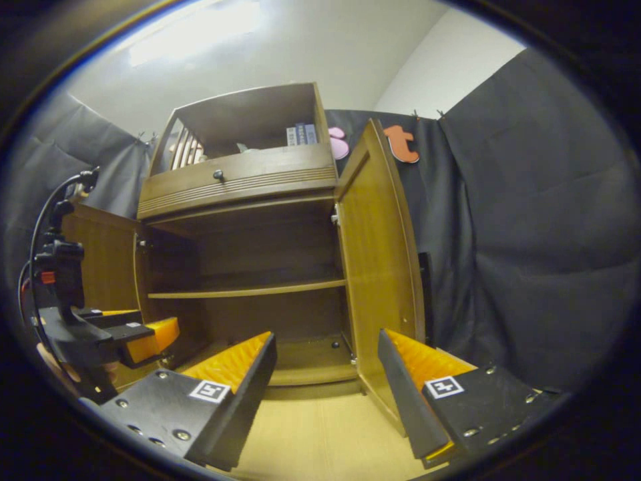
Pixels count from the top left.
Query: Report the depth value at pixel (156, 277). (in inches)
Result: about 19 in
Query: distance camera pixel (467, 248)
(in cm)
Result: about 107 cm
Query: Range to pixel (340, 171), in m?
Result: about 0.93 m
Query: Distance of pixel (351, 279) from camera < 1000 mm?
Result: yes
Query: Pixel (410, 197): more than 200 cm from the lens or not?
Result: no
